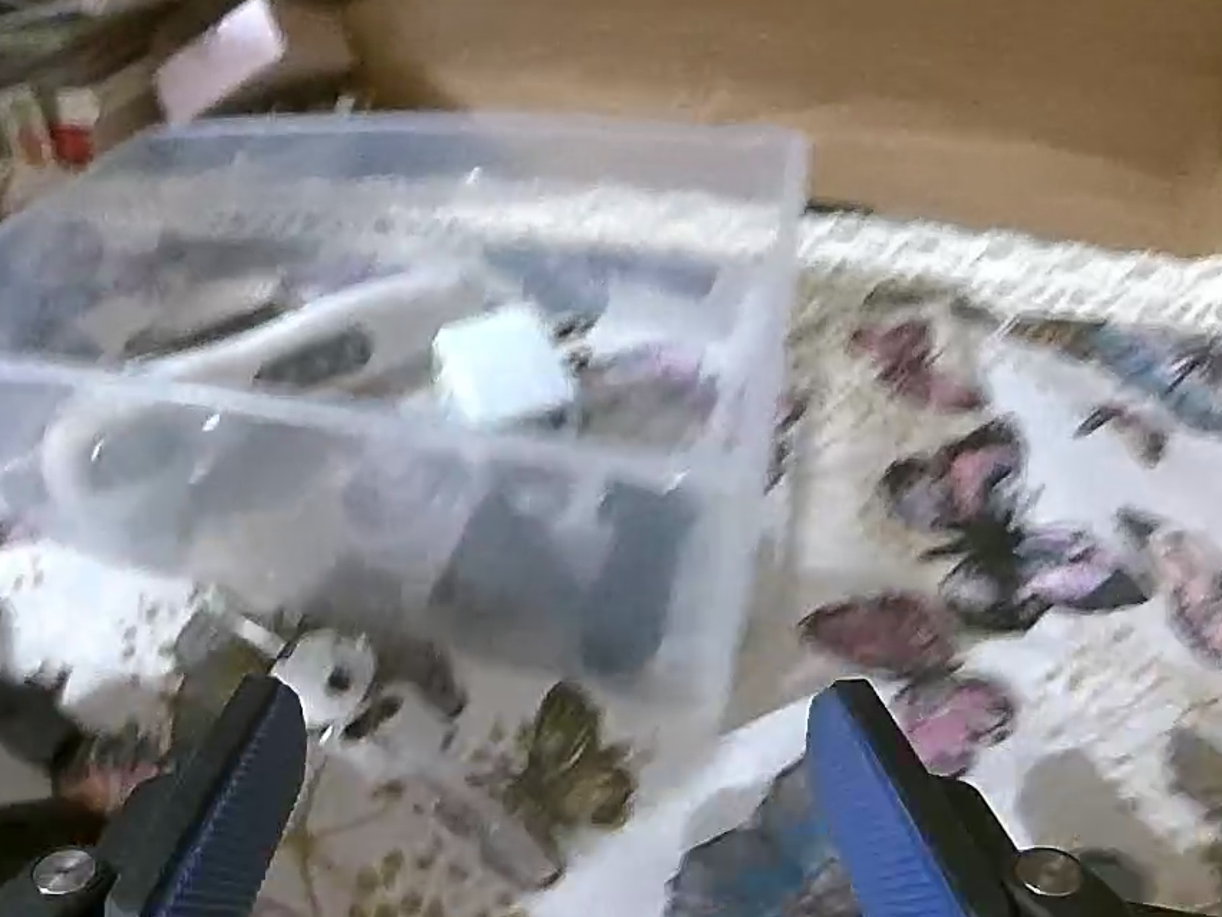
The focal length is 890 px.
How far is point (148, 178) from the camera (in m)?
0.319
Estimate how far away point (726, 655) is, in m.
0.171
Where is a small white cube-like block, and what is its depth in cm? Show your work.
Pixel: (499, 370)
Opposite edges: (436, 389), (559, 353)
Apparent size = sqrt((559 - 436)^2 + (389 - 353)^2) = 128 px
Actual size ≈ 3.5 cm
Distance = focal length * actual size / apparent size = 890 * 3.5 / 128 = 24.3 cm
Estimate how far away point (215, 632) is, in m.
0.213
